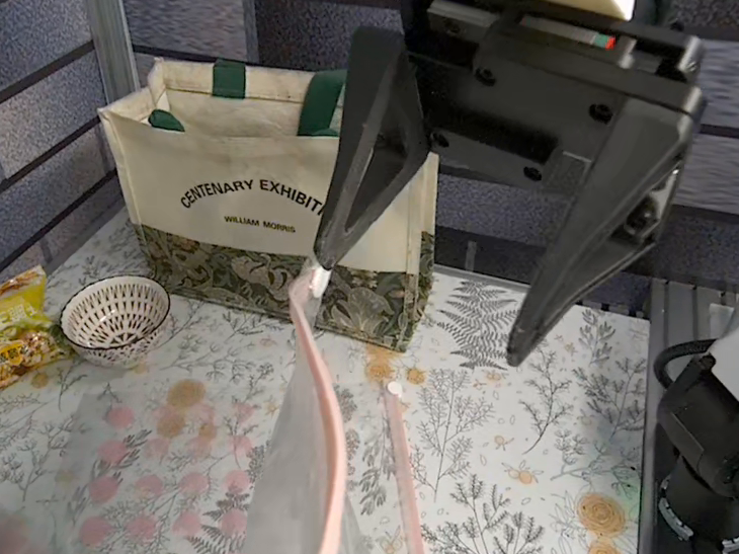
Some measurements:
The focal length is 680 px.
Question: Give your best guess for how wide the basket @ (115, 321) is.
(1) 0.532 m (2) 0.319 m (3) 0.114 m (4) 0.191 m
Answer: (3)

